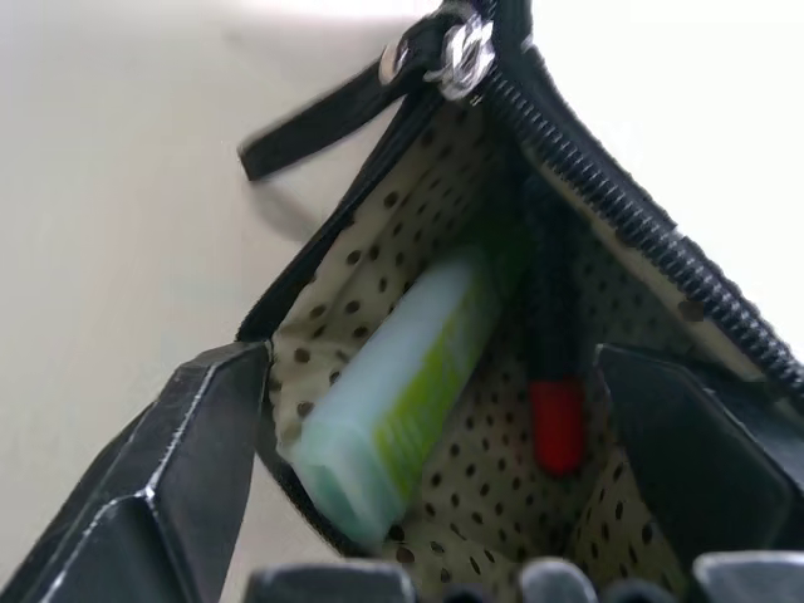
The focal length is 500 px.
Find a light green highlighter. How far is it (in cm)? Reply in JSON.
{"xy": [395, 403], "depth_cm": 9.1}
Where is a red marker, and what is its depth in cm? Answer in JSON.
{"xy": [555, 377], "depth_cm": 12.3}
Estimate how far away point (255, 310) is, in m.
0.10
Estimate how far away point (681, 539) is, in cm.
7.5
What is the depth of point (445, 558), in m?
0.10
